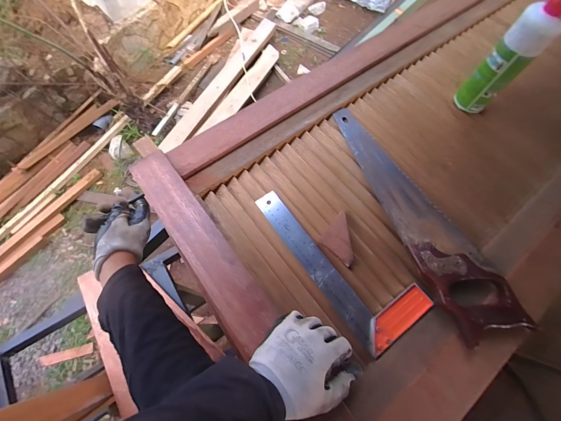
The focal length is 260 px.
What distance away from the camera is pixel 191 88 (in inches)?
95.34

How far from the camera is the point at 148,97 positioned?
2293 mm

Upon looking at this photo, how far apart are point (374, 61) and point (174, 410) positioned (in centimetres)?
70.1

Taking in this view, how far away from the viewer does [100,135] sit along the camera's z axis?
7.238 feet

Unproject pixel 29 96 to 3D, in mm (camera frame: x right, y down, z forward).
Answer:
(-1876, -856, 1903)

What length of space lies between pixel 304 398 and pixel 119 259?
0.32 metres

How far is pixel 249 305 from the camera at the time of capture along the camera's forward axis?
14.22 inches

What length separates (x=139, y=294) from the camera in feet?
1.17

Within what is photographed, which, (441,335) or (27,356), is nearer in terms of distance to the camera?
(441,335)

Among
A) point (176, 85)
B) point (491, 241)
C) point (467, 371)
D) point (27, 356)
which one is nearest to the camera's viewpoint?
point (467, 371)

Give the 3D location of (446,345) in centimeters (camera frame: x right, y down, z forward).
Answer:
(23.0, 18.7, 35.4)

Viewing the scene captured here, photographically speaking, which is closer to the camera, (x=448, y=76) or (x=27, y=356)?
(x=448, y=76)

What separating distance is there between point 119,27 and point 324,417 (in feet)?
9.66

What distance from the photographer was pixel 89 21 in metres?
2.06

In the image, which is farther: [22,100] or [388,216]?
[22,100]

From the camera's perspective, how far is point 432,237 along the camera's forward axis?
41.7cm

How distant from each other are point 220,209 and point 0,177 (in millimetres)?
2569

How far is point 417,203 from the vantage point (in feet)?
1.43

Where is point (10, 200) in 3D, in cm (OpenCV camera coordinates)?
(-208.1, -7.8, 196.1)

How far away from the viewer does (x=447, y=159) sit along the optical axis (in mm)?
496

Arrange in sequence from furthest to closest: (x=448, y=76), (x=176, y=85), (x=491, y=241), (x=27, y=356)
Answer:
(x=176, y=85) → (x=27, y=356) → (x=448, y=76) → (x=491, y=241)

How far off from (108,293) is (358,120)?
544 millimetres

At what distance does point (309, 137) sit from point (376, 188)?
0.552 ft
